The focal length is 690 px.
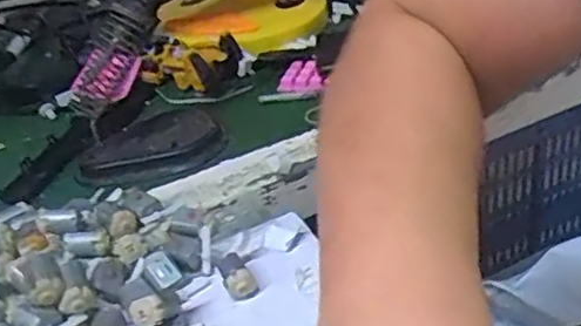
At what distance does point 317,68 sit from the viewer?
64.6 centimetres

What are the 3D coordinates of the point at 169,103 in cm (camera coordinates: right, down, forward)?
(-10.8, -5.3, 64.7)

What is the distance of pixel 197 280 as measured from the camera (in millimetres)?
441

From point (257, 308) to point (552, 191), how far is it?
35.13 inches

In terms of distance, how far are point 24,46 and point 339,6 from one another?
0.35 m

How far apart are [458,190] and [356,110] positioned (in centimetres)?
6.0

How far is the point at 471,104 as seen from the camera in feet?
0.98

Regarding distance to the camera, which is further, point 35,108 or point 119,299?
point 35,108

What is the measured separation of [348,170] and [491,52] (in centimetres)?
9.3

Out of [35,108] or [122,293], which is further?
[35,108]

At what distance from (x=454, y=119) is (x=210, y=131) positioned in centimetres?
31.0

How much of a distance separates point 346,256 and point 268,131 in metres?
0.35

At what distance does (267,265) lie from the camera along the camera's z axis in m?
0.45

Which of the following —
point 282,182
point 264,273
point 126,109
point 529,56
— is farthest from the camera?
point 126,109

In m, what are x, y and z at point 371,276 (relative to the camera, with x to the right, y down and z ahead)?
(0.026, 0.037, 0.221)

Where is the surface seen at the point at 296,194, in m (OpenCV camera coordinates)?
(0.005, 0.023, 0.518)

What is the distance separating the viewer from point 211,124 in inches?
22.91

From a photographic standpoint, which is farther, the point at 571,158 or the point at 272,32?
the point at 571,158

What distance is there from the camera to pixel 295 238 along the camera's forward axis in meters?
0.46

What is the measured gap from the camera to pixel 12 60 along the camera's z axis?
2.725ft

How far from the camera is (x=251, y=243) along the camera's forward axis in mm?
465

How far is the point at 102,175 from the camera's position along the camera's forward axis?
546 mm

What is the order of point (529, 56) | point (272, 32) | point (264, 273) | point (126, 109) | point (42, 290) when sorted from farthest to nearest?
1. point (272, 32)
2. point (126, 109)
3. point (264, 273)
4. point (42, 290)
5. point (529, 56)
